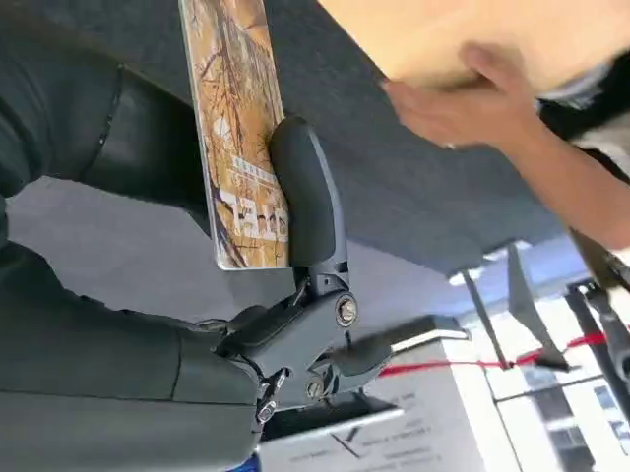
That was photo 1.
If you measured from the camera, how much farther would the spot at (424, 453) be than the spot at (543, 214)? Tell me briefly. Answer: 1.80 m behind.
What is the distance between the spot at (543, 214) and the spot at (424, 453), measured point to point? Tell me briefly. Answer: Roughly 3.15 m.
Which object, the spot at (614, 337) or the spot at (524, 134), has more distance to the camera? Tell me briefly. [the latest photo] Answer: Probably the spot at (614, 337).
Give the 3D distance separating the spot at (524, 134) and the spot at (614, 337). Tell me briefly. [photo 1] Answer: Roughly 1.46 m in a straight line.
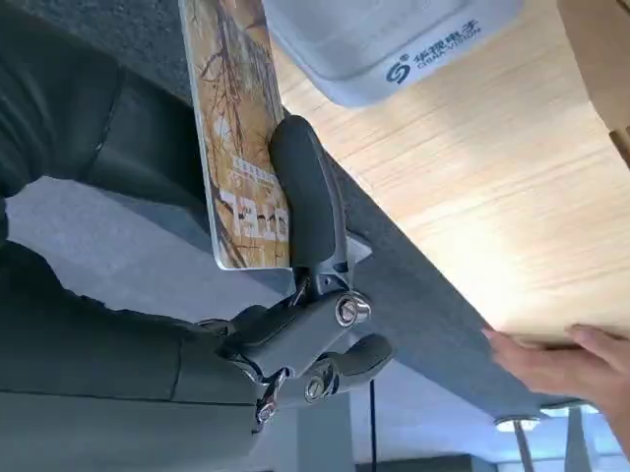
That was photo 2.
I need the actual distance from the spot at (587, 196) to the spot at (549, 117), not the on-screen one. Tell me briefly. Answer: Around 0.07 m.
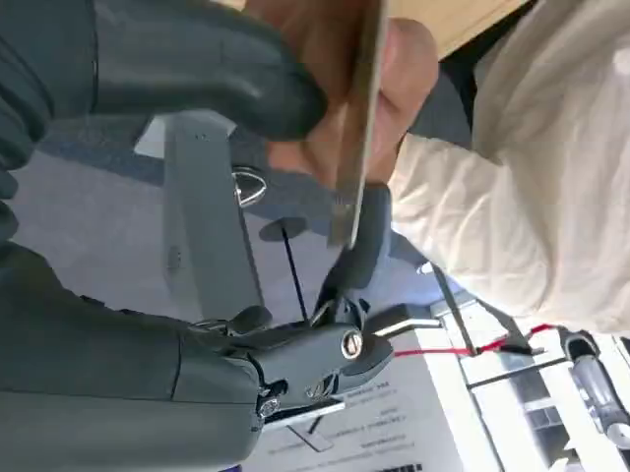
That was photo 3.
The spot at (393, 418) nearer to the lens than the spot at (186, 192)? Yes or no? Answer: No
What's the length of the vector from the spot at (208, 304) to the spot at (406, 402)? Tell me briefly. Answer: Approximately 4.37 m.
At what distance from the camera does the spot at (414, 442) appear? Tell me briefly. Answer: Its depth is about 4.71 m.
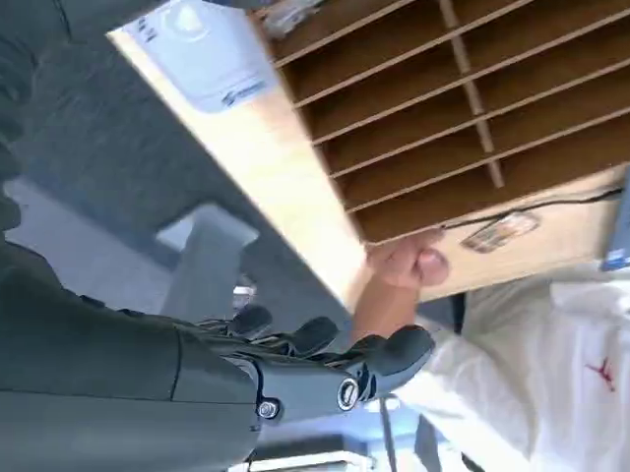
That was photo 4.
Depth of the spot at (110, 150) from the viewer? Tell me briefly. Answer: 1.38 m or so.
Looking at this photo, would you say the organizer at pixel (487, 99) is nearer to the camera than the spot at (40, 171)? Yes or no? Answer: Yes
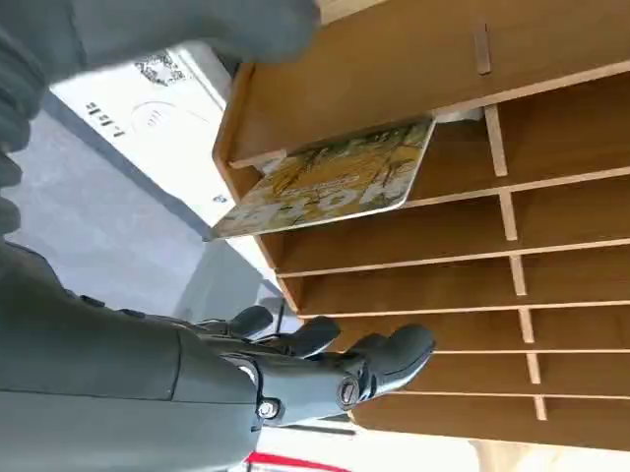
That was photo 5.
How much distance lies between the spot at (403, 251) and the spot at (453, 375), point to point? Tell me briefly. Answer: I'd say 0.08 m.
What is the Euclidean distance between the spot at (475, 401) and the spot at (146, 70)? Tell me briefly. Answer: They're about 0.23 m apart.
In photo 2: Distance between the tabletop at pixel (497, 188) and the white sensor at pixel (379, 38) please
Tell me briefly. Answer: Close to 0.14 m.
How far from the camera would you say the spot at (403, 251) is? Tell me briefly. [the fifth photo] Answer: Estimated at 0.17 m.
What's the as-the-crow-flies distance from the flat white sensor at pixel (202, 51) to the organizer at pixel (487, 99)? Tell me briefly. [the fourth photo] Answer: Approximately 0.19 m.
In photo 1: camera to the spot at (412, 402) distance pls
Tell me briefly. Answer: Roughly 4.97 m from the viewpoint.
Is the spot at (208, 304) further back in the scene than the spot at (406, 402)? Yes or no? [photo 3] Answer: No
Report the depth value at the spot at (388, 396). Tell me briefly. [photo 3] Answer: I'd say 4.98 m.
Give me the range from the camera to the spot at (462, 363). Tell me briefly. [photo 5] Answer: Close to 0.21 m.
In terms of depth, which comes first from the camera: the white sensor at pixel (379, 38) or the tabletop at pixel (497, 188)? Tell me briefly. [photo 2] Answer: The white sensor is closer to the camera.
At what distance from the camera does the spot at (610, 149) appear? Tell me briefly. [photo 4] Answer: Approximately 0.26 m.
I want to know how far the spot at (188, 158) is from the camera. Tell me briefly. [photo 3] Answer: It's roughly 1.33 m from the lens.
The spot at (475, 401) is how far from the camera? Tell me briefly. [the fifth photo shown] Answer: 0.22 m from the camera.
